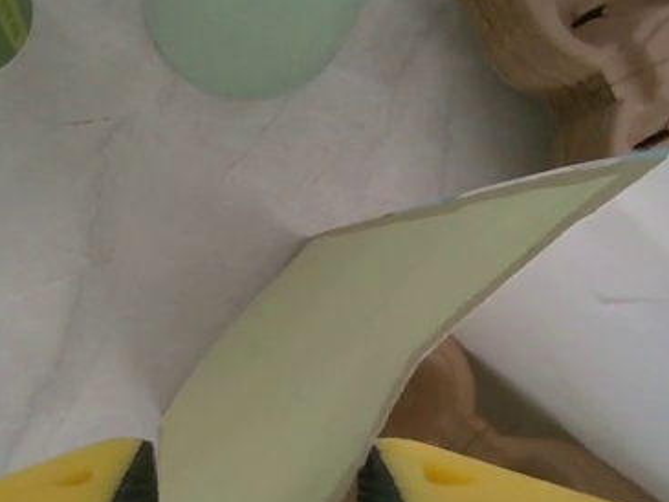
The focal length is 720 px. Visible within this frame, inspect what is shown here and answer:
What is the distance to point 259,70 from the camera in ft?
1.015

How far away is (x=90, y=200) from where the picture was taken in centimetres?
33.5

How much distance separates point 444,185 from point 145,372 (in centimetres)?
17.4

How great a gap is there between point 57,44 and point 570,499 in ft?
1.078

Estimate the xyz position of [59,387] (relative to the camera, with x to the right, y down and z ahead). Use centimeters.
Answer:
(-12.9, 6.4, 32.8)

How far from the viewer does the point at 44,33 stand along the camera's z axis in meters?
0.334

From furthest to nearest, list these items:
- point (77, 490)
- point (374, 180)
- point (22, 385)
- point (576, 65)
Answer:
point (374, 180)
point (22, 385)
point (576, 65)
point (77, 490)

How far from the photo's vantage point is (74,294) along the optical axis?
33.2 centimetres

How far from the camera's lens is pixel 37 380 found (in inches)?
12.85

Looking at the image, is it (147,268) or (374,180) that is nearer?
(147,268)

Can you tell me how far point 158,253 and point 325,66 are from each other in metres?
0.125

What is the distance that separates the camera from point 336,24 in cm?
28.0

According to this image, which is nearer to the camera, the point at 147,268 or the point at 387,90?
the point at 147,268

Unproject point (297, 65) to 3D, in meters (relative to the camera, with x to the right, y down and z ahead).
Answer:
(-0.016, -0.082, 0.313)

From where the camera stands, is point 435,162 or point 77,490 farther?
point 435,162

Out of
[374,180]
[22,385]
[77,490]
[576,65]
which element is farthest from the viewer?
[374,180]

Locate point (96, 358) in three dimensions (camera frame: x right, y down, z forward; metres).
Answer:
(-0.112, 0.051, 0.333)

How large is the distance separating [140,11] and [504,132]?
19.6 centimetres

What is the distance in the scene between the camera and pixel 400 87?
0.371 m

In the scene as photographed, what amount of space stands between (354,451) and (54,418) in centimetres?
27.2

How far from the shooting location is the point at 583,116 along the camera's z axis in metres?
0.315

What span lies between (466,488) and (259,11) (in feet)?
0.648

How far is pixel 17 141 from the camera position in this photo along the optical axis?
0.329 m
